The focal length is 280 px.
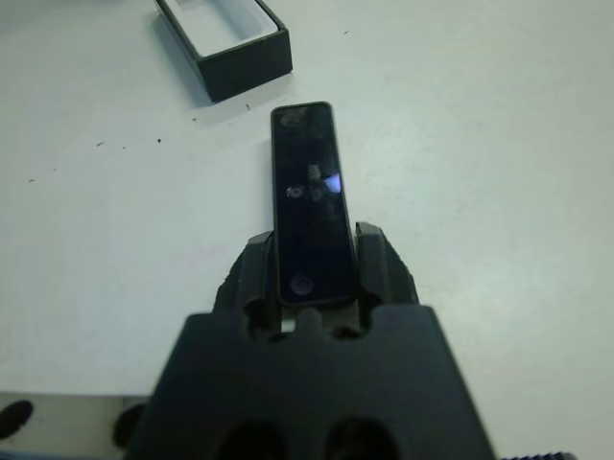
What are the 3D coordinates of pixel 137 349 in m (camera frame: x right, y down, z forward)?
(-0.068, 0.039, 0.107)

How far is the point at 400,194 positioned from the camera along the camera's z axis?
13.2cm

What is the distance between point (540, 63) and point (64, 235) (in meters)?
0.270

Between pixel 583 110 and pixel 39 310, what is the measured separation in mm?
279

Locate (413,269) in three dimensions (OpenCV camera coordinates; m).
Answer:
(0.040, 0.010, 0.118)

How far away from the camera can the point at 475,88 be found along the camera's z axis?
0.157 metres

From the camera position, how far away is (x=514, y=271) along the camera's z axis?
0.116 m

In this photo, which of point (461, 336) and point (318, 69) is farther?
point (318, 69)

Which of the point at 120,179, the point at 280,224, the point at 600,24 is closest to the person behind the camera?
the point at 280,224

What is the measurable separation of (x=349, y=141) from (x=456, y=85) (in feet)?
0.238

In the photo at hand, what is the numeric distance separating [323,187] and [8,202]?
0.517 feet

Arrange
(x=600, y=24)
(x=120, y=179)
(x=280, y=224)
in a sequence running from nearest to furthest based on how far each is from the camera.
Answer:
(x=280, y=224), (x=120, y=179), (x=600, y=24)

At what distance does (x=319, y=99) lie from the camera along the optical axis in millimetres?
157

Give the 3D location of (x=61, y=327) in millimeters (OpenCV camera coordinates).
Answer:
(-101, 32, 111)

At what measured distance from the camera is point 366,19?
0.606 feet

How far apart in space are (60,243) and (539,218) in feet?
0.699

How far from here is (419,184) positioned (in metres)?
0.134

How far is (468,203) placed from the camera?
0.423ft

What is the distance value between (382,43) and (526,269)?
15.4cm

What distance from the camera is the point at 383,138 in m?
0.145

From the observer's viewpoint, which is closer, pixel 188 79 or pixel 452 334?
pixel 452 334

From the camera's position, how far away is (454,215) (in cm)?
12.7
